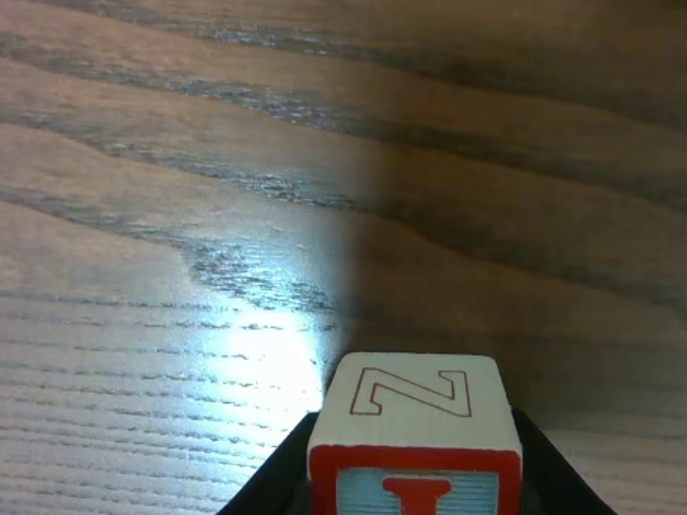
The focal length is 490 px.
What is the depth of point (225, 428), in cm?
10.3
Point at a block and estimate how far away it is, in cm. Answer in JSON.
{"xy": [415, 460], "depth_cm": 6.8}
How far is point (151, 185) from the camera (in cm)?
8.8
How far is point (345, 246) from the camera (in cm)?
9.0
